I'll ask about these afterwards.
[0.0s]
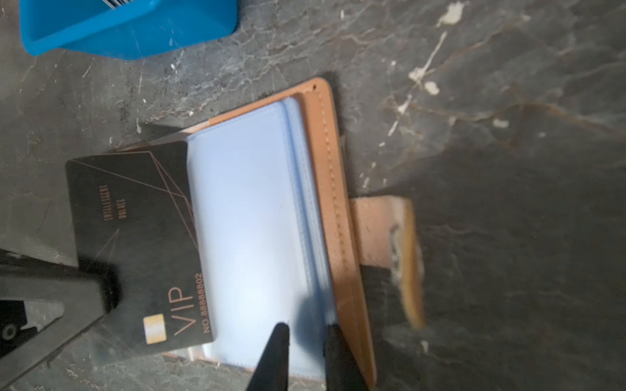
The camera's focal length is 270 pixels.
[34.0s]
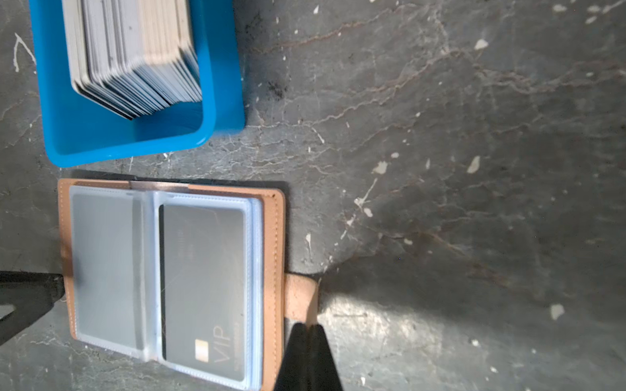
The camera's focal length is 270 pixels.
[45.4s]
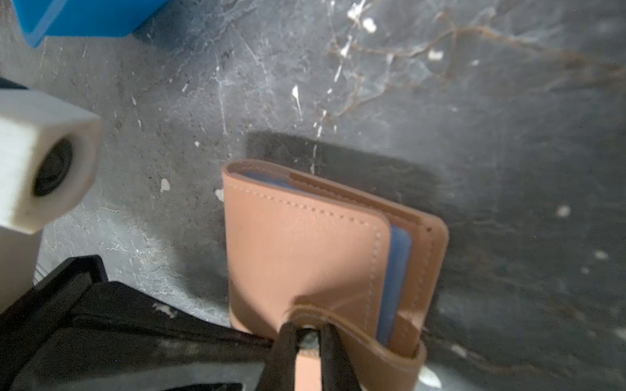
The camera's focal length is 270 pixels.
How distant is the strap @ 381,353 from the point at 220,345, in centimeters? 6.0 cm
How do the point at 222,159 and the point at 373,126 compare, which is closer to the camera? the point at 373,126
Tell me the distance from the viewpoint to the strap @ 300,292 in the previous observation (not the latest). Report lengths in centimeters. 13.7 cm
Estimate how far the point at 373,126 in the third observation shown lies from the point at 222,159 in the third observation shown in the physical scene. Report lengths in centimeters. 7.6 cm
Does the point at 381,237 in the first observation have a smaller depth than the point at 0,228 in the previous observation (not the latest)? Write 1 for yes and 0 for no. 1
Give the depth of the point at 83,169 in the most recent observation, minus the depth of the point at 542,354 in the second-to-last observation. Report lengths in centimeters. -2.5 cm
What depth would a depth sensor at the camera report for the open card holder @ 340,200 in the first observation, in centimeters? 9.5 cm
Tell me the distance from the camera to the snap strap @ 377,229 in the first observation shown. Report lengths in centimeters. 9.4 cm
